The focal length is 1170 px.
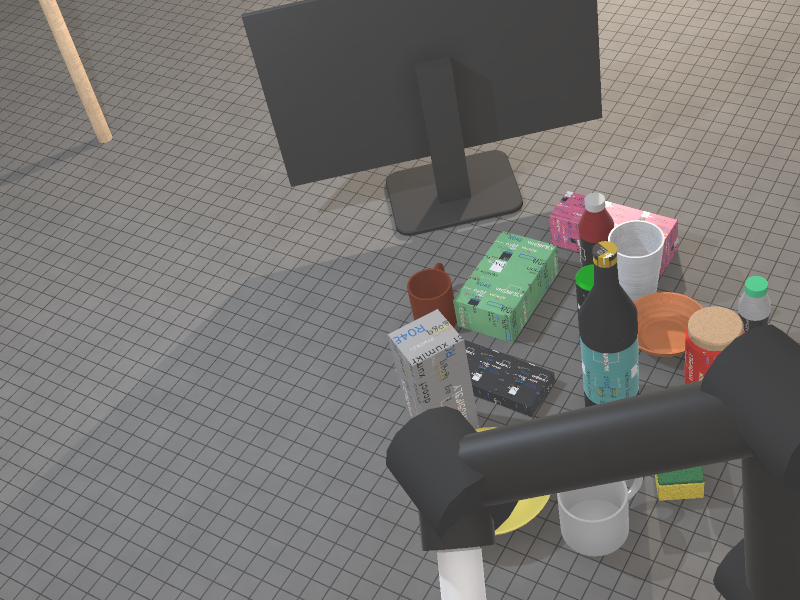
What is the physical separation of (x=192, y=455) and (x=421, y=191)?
627 mm

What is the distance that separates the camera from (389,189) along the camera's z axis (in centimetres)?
205.0

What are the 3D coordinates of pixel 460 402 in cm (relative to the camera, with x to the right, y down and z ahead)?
(8.1, 13.8, 157.5)

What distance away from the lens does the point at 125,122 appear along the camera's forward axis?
2.344 meters

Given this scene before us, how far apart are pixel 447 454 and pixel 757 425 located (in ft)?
1.008

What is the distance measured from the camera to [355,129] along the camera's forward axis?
190.0 cm

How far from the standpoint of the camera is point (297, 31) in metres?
1.761

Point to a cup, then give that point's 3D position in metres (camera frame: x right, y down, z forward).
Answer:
[641, 268], at (0.353, -0.046, 1.710)

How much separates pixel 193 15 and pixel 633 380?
58.14 inches

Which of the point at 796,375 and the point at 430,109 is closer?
the point at 796,375

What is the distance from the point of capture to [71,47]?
2156mm

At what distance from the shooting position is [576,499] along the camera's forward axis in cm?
153.7

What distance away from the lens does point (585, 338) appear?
1.529m

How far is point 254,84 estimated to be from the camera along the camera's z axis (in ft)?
7.762

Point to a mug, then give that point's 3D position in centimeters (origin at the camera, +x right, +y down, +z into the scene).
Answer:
(596,508), at (25.8, 27.3, 153.4)

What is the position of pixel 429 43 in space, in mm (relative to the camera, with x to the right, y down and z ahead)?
(46, -397, 1810)

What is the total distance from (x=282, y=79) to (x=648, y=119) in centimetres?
68.3

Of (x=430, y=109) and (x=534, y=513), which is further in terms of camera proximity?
(x=430, y=109)

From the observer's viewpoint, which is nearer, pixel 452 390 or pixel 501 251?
pixel 452 390
